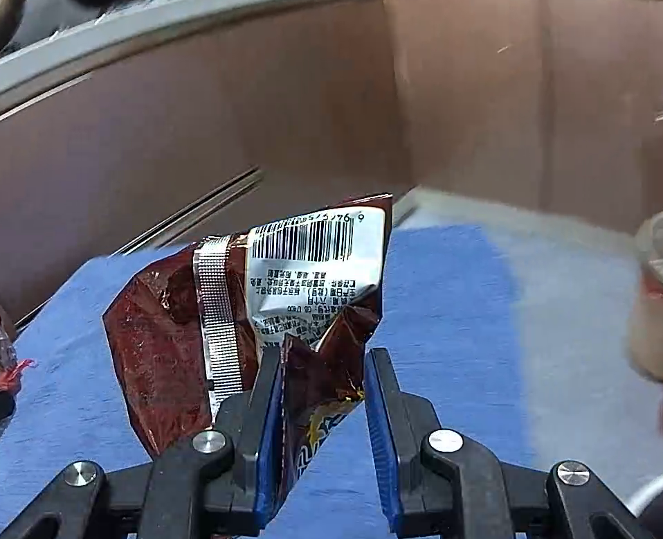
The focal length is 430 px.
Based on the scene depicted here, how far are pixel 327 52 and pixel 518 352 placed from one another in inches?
33.27

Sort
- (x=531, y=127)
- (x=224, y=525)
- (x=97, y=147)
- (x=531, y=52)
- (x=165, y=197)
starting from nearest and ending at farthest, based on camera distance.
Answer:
(x=224, y=525) < (x=97, y=147) < (x=165, y=197) < (x=531, y=52) < (x=531, y=127)

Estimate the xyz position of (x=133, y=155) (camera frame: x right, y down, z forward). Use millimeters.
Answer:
(-331, -188, 639)

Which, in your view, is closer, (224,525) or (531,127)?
(224,525)

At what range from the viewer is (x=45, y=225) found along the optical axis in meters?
0.549

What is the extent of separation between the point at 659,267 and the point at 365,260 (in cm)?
74.8

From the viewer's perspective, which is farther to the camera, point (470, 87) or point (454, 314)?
point (470, 87)

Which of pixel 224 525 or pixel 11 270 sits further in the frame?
pixel 11 270

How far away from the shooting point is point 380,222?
4.70 inches

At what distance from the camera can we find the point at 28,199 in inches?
20.30

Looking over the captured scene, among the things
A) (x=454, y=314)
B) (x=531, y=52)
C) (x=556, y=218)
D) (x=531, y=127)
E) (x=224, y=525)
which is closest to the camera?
(x=224, y=525)

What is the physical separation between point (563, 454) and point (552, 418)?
0.277 feet

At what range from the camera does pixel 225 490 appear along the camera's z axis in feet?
0.223

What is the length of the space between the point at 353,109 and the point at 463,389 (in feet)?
2.928

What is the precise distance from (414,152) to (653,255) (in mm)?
822

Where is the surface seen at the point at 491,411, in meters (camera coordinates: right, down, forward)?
(0.115, 0.103, 0.281)

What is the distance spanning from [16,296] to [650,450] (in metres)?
1.138

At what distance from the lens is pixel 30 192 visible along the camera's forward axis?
515mm

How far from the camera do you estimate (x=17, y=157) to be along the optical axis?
48.4 cm

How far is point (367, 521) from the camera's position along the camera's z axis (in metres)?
0.233

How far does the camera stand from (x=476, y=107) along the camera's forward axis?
1064 mm

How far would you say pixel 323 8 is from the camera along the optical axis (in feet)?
2.831

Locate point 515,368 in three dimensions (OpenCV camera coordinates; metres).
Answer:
(0.144, 0.078, 0.306)
